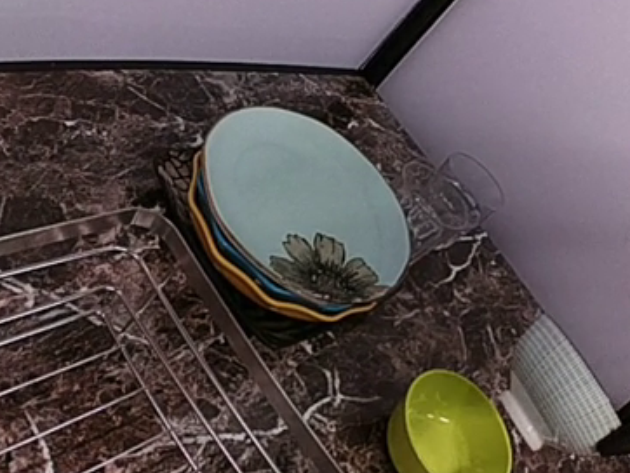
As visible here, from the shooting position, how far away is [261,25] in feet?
2.249

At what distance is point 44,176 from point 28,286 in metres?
0.100

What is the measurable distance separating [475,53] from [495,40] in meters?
0.035

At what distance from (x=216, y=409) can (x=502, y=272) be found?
18.16 inches

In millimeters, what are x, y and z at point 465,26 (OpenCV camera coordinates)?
(218, -311, 827)

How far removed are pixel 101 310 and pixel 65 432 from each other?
9.5 centimetres

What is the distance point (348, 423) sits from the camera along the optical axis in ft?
1.487

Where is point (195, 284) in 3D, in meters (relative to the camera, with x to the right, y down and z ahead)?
(-0.092, 0.037, 0.456)

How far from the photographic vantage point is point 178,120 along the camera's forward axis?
56.0cm

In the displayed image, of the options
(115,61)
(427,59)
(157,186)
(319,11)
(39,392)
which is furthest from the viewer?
(427,59)

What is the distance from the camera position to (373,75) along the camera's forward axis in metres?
0.910

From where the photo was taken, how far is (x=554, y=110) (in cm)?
76.1

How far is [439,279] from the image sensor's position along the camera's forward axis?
647 millimetres

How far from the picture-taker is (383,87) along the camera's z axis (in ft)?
3.067

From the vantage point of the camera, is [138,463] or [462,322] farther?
[462,322]

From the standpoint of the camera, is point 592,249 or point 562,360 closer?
point 562,360

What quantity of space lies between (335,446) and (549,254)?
1.659 feet

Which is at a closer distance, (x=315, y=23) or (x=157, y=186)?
(x=157, y=186)

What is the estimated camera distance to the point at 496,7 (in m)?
0.789

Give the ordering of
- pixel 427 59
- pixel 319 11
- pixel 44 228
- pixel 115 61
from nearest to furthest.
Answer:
pixel 44 228 < pixel 115 61 < pixel 319 11 < pixel 427 59

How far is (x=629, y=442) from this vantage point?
12.60 inches

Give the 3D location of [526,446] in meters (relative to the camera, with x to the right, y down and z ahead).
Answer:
(0.209, 0.213, 0.549)

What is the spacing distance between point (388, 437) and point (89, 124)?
360mm
